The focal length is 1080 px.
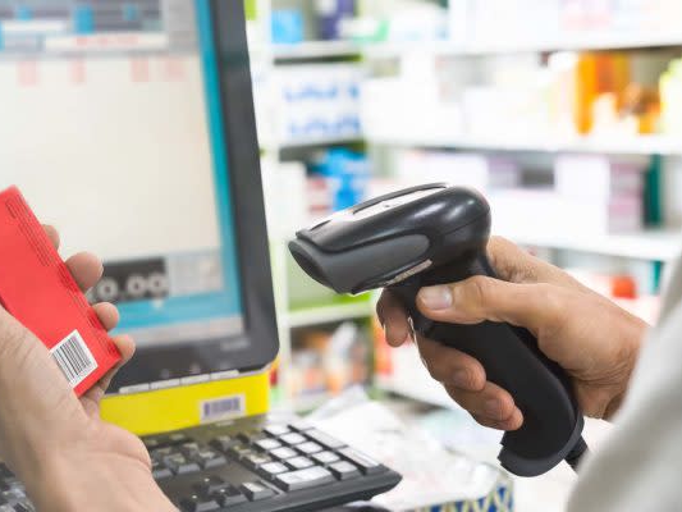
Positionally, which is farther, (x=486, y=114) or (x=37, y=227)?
(x=486, y=114)

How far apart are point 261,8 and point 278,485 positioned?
10.9ft

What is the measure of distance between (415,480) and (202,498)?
266mm

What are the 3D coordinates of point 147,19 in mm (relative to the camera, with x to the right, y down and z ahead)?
(-171, -209, 958)

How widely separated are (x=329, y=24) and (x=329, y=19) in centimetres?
2

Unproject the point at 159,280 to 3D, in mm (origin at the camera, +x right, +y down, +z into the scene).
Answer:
(-161, 22, 955)

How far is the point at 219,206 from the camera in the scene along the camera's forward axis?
97 centimetres

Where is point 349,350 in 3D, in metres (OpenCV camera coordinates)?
(0.04, 0.38, 4.40)

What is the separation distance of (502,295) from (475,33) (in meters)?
3.14

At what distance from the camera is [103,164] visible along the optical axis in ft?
3.08

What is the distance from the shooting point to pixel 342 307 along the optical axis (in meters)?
4.40

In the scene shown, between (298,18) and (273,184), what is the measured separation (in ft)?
2.14

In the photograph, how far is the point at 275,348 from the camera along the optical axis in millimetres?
985

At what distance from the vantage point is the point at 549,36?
352 cm

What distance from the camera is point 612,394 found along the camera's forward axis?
1005mm

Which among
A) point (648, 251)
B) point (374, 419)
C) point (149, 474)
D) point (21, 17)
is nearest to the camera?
point (149, 474)

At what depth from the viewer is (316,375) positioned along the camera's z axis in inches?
171

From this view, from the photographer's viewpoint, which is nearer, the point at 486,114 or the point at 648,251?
the point at 648,251

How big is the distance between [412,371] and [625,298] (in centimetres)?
114

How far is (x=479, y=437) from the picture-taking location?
3656 millimetres

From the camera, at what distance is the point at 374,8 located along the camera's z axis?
426 centimetres

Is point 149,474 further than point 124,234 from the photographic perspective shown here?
No

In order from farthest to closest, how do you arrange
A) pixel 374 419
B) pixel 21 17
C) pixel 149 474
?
1. pixel 374 419
2. pixel 21 17
3. pixel 149 474
